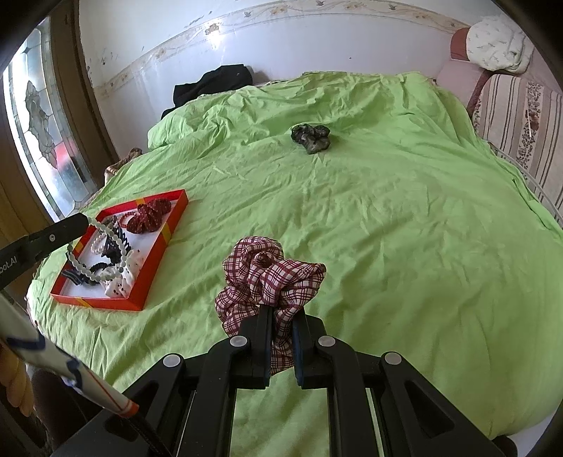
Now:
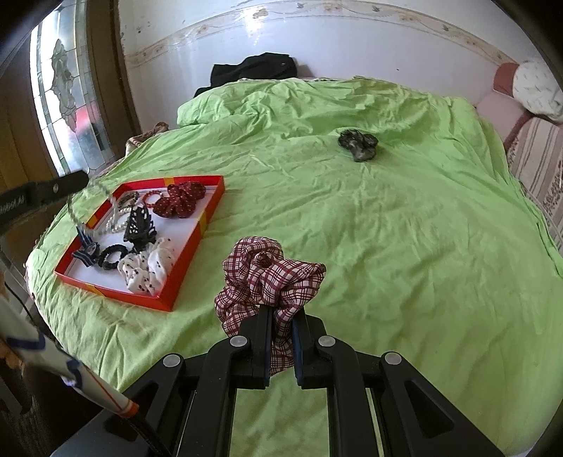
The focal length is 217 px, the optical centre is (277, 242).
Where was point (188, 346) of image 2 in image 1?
[153, 335]
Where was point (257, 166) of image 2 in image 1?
[216, 176]
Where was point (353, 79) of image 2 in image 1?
[302, 76]
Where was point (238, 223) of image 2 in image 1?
[196, 228]
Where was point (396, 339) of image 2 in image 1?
[338, 312]
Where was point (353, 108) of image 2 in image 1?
[304, 103]
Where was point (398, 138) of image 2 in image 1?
[353, 124]
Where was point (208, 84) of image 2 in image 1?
[172, 106]
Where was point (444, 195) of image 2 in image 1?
[401, 169]
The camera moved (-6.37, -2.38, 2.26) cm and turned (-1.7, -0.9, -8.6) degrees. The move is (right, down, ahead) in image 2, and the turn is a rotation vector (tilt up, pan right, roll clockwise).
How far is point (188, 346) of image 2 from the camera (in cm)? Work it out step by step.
Match in image 1: (153, 335)
Lens distortion: too large to triangulate
Estimated depth ≈ 18.0 cm
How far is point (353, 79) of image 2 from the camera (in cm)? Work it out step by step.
Match in image 1: (302, 76)
Lens distortion: too large to triangulate
Estimated depth ≈ 46.5 cm
